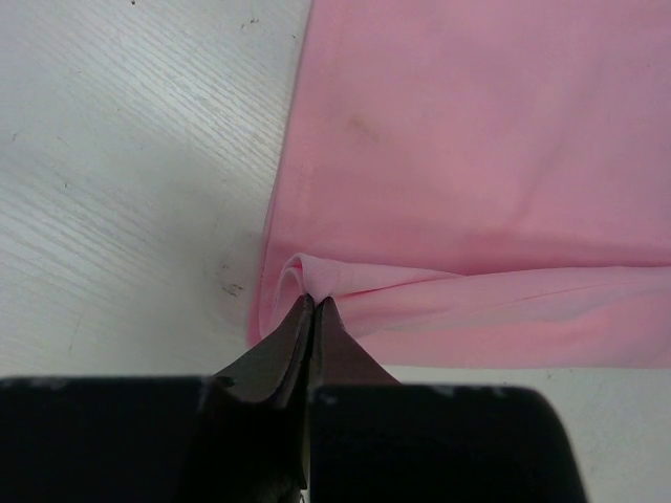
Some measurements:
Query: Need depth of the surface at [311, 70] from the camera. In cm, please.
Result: It's 19.2 cm away.
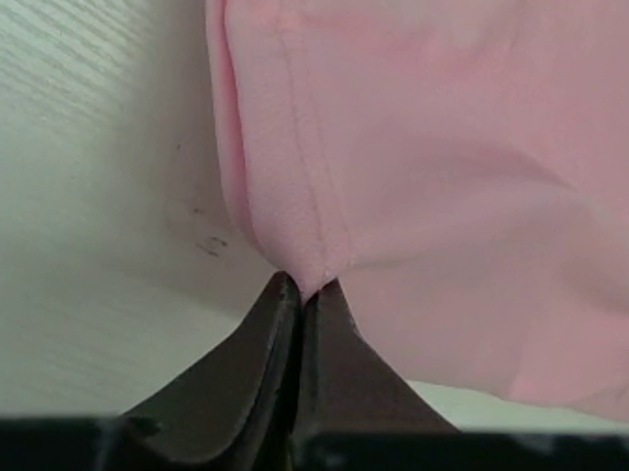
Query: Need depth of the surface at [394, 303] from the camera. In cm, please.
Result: It's 25.1 cm away.
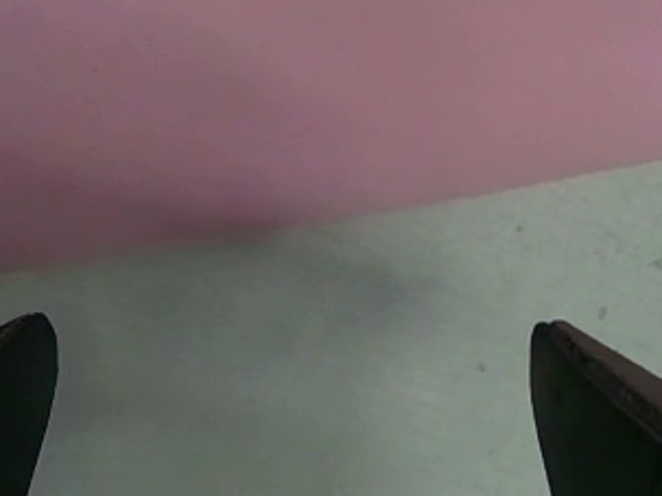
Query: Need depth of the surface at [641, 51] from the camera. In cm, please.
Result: It's 19.9 cm away.
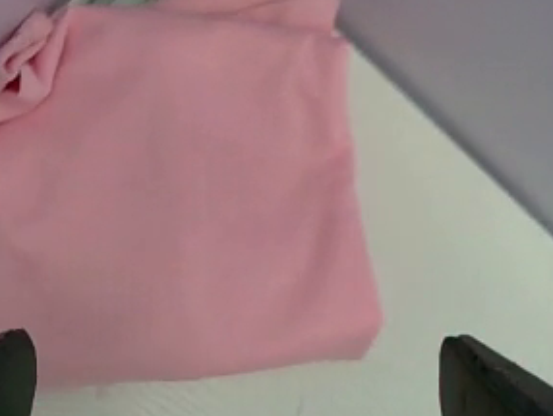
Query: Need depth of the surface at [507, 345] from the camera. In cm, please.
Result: It's 47.5 cm away.
